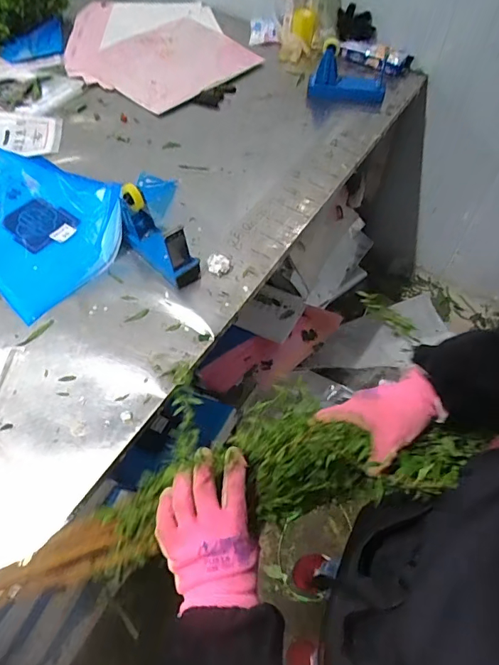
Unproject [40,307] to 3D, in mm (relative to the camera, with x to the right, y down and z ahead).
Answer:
(-391, -47, 840)

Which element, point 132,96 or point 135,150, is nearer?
point 135,150

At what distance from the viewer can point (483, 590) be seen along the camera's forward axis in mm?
265

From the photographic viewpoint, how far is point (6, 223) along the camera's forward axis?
956mm

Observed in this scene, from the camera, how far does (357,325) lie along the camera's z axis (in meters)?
1.68

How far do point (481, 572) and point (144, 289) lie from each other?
74.3cm

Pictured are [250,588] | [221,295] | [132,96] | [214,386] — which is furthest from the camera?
[214,386]

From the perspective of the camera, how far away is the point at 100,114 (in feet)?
3.80

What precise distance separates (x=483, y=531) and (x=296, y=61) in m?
1.36

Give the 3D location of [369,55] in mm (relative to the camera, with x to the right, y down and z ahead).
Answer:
(336, -779, 1263)

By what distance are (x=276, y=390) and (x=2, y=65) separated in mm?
1235

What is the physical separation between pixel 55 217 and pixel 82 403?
1.450ft

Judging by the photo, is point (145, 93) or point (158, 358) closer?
point (158, 358)

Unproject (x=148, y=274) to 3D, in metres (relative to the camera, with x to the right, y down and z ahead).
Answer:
(-0.203, -0.117, 0.910)

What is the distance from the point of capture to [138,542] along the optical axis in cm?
46.3

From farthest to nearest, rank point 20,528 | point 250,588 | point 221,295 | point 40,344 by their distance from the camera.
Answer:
point 221,295, point 40,344, point 20,528, point 250,588

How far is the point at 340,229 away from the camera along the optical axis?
1654 mm

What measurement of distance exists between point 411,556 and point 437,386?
18.8 centimetres

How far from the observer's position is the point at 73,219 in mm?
954

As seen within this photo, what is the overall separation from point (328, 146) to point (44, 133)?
70.5 cm

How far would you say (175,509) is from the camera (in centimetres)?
41.6

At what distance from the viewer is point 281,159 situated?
1057 mm

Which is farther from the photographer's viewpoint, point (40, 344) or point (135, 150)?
point (135, 150)
